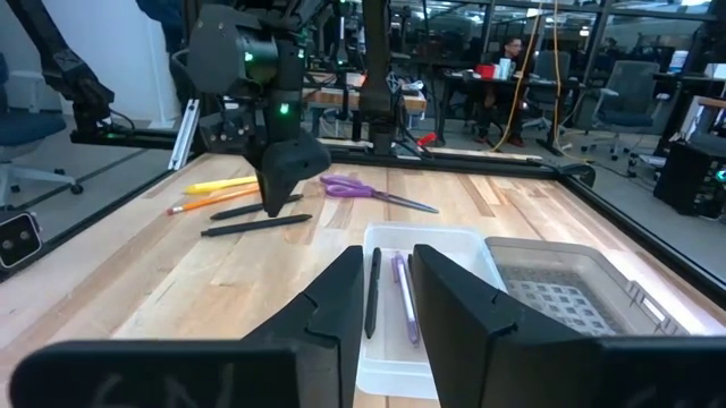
* **the black pen at [280, 221] sideways correction (inches):** left: 4.6
* **the black pen at [280, 221] camera distance (inches):** 18.9
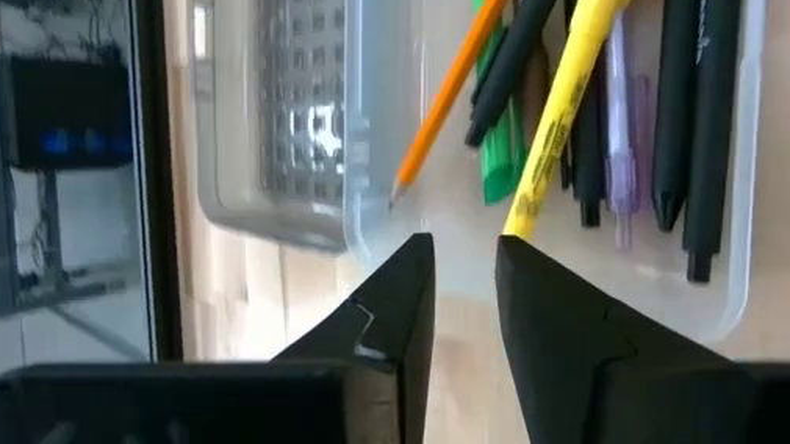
* **the green pen at [502, 147] sideways correction (inches):** right: 0.8
* **the orange pencil camera distance (inches):** 7.1
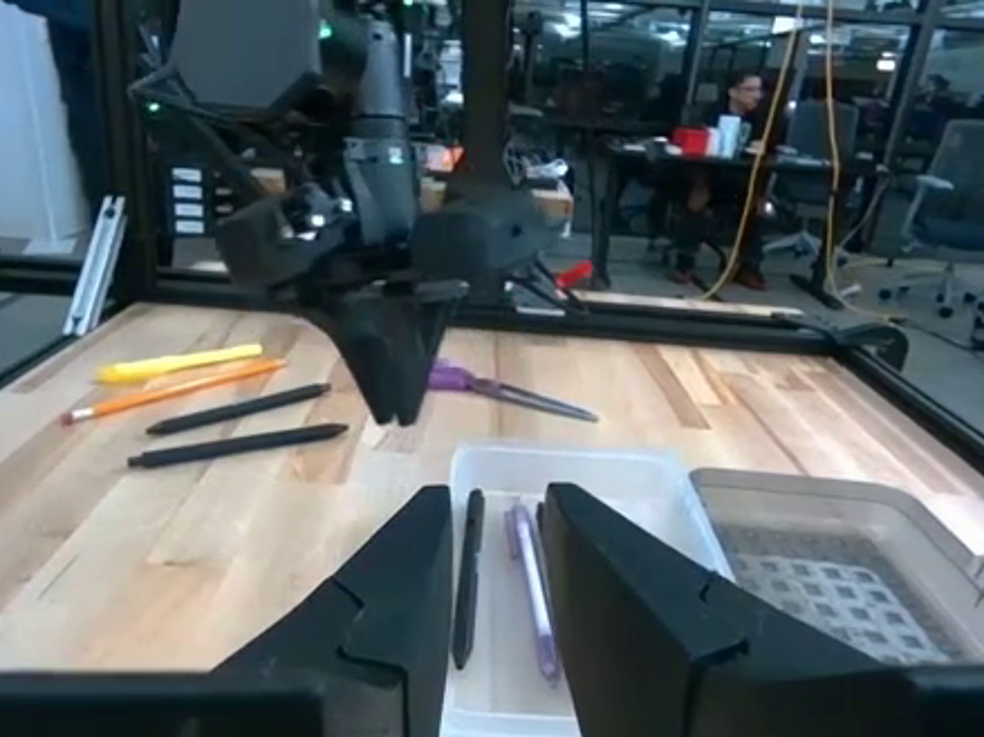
* **the black pen at [216, 449] sideways correction (inches):** left: 6.1
* **the black pen at [216, 449] camera distance (inches):** 18.1
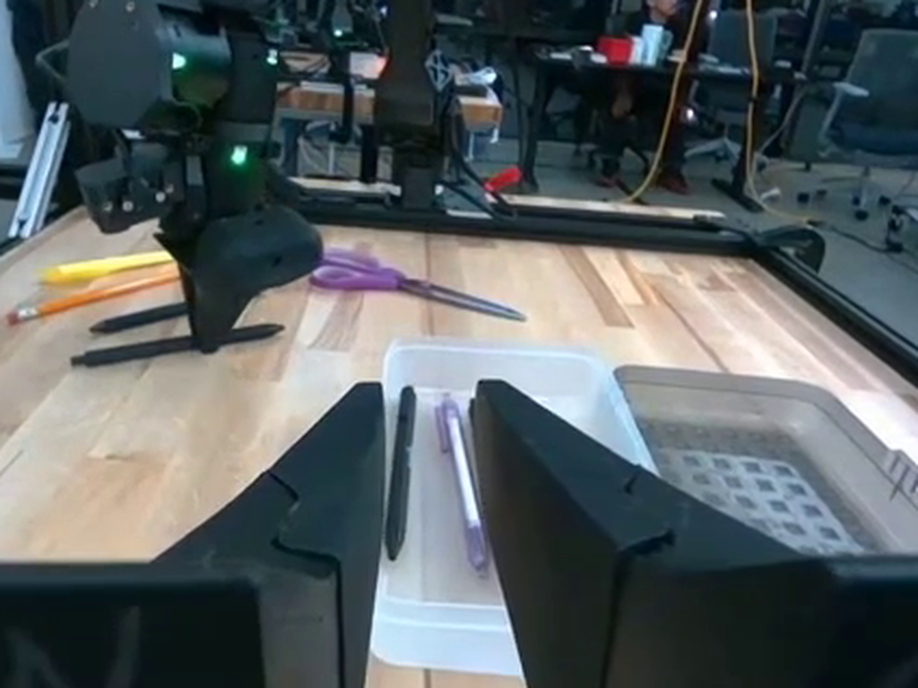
* **the black pen at [403, 420] camera distance (inches):** 15.9
